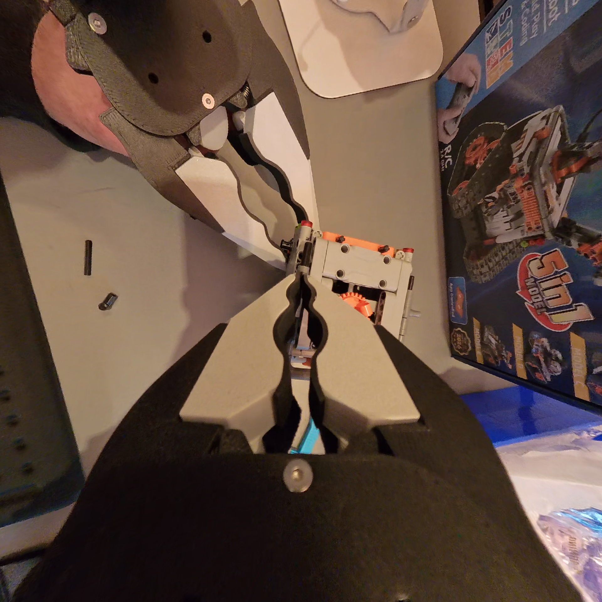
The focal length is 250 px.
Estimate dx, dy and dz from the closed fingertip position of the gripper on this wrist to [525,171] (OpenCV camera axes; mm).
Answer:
(177, -87, 47)

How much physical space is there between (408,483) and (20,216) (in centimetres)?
33.0

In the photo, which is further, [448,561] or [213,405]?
[213,405]

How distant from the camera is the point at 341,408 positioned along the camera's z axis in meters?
0.07

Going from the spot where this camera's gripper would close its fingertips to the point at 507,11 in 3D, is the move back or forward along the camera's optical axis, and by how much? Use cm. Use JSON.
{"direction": "forward", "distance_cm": 4.8}

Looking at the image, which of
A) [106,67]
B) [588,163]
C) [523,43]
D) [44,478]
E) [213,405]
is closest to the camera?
[213,405]

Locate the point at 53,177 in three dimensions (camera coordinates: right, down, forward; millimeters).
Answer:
(-216, -108, 221)

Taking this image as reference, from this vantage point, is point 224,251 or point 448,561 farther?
point 224,251

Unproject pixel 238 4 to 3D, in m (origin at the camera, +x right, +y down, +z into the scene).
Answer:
(-0.028, -0.131, 0.112)

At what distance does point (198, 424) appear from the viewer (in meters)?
0.06

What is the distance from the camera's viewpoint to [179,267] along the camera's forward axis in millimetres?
245

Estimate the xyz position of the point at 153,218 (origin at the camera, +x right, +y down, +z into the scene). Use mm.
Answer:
(-139, -78, 238)

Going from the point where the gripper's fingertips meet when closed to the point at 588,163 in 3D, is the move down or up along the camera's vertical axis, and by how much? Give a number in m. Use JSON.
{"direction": "up", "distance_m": 0.073}

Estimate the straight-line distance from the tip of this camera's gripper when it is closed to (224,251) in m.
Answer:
0.13

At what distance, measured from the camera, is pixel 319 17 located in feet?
0.83

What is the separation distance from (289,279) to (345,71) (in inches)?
10.67

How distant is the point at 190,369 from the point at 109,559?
0.04 meters

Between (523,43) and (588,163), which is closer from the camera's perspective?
(588,163)

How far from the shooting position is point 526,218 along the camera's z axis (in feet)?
0.66

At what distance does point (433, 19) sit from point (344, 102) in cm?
14.1

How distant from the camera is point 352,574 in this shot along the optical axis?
0.04 meters

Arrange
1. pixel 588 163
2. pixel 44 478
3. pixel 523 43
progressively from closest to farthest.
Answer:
pixel 588 163, pixel 523 43, pixel 44 478

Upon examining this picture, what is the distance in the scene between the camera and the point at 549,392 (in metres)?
0.20

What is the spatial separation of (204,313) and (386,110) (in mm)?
292

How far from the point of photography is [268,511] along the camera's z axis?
4.5 cm

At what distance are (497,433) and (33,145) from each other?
18.40 inches

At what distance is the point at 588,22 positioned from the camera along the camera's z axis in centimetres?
15.5
